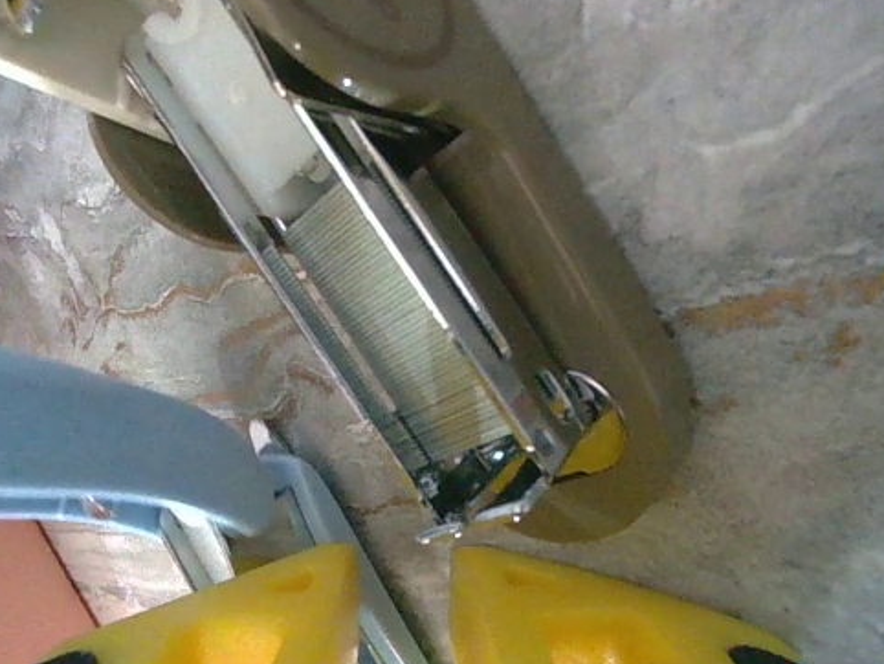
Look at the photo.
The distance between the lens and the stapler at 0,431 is 6.4 cm.
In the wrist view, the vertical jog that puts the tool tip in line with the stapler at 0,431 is 3.4 cm up.
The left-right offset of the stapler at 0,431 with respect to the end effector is 3.8 cm left.
